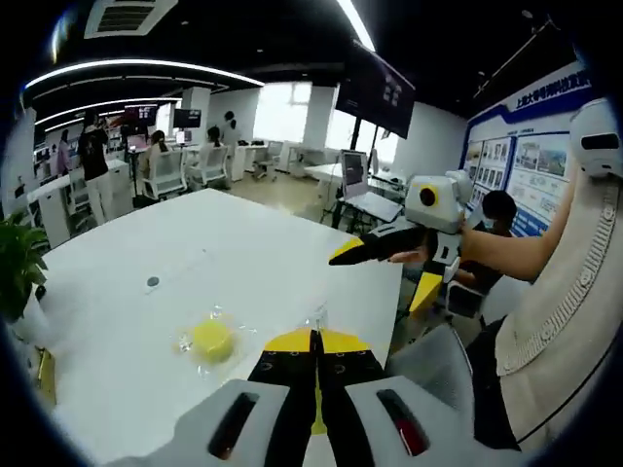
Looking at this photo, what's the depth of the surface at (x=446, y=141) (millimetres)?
Approx. 3515 millimetres

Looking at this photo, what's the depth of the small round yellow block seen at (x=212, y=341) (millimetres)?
Approx. 312 millimetres

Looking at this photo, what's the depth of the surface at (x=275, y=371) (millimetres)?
Approx. 66 millimetres

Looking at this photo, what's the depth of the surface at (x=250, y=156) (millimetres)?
Approx. 4510 millimetres

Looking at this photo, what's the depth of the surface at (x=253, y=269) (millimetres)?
Approx. 585 millimetres

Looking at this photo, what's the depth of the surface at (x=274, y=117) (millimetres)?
Approx. 4981 millimetres

